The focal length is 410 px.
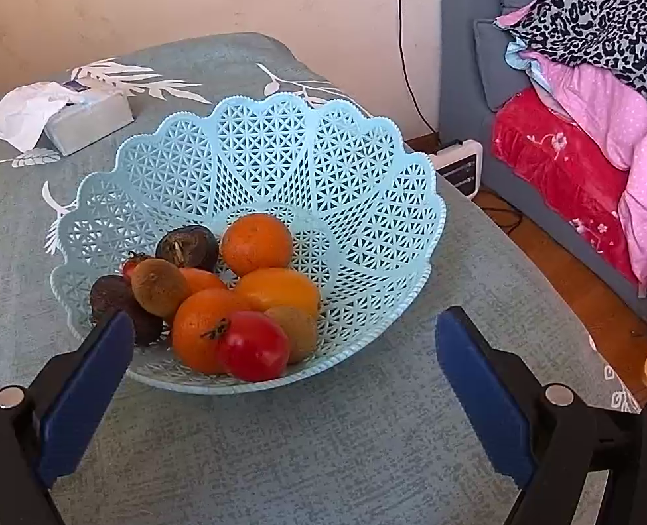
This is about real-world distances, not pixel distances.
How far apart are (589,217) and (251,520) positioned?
4.051 ft

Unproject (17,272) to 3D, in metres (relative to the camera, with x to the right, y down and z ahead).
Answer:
(-0.229, 0.016, 0.247)

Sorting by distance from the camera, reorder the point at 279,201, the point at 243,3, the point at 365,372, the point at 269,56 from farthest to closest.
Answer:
1. the point at 243,3
2. the point at 269,56
3. the point at 279,201
4. the point at 365,372

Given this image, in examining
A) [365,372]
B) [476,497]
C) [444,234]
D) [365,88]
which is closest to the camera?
[476,497]

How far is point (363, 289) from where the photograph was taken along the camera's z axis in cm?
22.1

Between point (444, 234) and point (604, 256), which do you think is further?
point (604, 256)

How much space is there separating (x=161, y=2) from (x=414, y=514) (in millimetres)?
1214

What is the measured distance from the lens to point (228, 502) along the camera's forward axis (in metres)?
0.151

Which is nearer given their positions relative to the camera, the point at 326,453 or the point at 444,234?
the point at 326,453

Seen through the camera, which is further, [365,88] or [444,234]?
[365,88]

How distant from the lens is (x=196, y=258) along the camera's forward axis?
0.228 metres

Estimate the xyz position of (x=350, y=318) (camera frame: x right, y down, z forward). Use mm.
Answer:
(14, 29, 206)

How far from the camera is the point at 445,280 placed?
229 mm

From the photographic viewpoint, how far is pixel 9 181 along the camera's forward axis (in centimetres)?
32.3

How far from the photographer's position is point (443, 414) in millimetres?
176

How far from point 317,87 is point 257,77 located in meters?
0.086

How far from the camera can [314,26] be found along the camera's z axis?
1145 millimetres

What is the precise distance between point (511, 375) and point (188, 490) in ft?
0.471

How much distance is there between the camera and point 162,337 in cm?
19.5

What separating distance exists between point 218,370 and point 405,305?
0.082 metres

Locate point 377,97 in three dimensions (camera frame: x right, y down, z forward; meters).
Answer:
(0.212, -0.604, 1.424)

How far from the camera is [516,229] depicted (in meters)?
1.312

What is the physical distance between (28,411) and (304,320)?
124 mm
